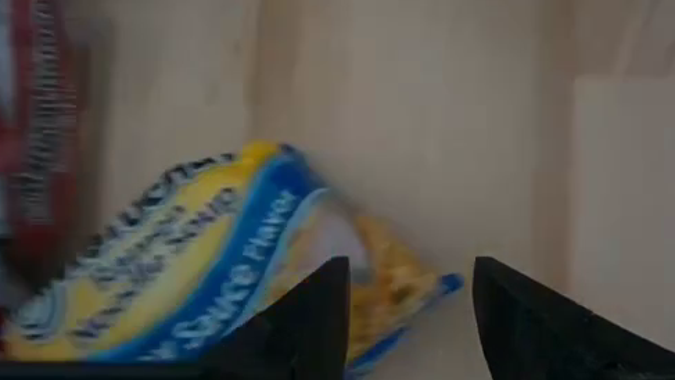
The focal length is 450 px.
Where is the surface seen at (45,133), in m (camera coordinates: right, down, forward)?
(-0.126, -0.024, 0.206)

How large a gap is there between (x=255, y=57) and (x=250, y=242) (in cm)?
9.9

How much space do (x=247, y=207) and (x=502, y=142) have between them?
0.323 ft

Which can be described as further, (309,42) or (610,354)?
(309,42)

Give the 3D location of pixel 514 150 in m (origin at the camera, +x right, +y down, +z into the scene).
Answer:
(0.068, -0.015, 0.168)

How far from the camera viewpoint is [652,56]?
16.1 centimetres

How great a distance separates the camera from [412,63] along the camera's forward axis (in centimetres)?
18.5

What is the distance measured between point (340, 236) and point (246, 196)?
33mm

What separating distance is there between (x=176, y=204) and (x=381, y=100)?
0.09 m

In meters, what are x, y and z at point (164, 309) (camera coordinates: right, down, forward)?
(-0.052, 0.036, 0.138)

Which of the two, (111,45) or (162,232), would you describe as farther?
(111,45)

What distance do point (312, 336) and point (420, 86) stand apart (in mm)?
136

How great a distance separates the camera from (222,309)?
0.443 feet

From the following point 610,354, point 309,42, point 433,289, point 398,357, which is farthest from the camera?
point 309,42

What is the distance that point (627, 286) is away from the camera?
0.487 ft

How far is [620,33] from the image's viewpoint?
6.51 inches

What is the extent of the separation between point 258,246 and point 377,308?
0.04 meters

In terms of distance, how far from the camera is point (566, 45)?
0.17m

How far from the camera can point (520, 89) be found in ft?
0.56

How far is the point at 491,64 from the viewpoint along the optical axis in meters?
0.18

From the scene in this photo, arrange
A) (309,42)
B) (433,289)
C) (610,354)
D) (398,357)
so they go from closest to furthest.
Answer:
(610,354) → (433,289) → (398,357) → (309,42)

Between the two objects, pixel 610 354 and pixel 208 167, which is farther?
pixel 208 167

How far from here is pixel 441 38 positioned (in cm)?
18.4
